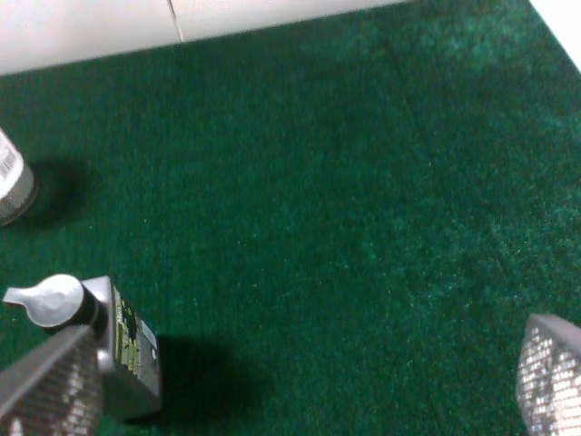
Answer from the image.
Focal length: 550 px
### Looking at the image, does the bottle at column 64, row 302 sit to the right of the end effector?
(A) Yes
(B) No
B

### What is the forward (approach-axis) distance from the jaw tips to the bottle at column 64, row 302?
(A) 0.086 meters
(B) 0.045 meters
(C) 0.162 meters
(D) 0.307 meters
C

